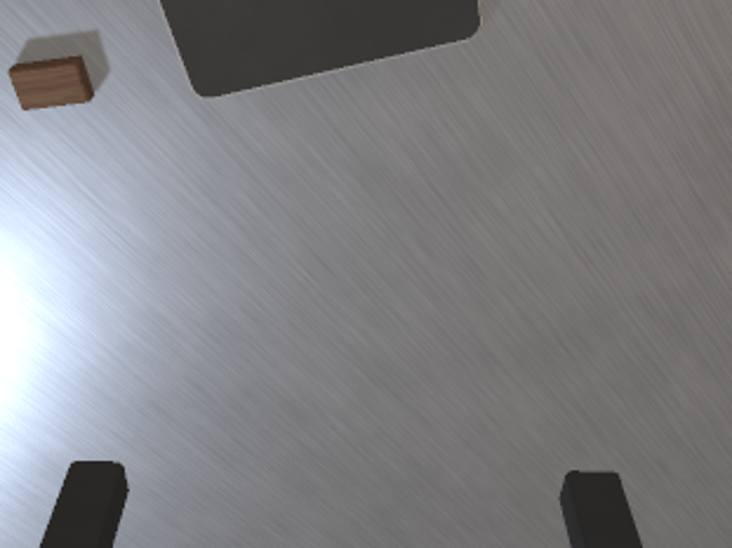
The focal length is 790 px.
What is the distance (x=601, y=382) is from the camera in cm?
54.6

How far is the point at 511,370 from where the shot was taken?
538 mm

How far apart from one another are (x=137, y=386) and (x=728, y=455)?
1.394 feet

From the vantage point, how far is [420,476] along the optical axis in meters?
0.600

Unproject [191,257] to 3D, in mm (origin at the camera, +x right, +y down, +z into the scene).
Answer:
(-105, -10, 476)

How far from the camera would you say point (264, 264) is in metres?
0.481

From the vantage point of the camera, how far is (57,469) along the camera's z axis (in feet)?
1.929

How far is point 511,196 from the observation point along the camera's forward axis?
0.455 meters

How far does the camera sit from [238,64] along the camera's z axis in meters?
0.395

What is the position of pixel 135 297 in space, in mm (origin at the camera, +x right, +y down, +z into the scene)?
(-144, 14, 494)

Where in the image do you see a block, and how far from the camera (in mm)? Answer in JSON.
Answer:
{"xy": [50, 83], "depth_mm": 395}

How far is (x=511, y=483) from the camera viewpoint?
0.607 meters
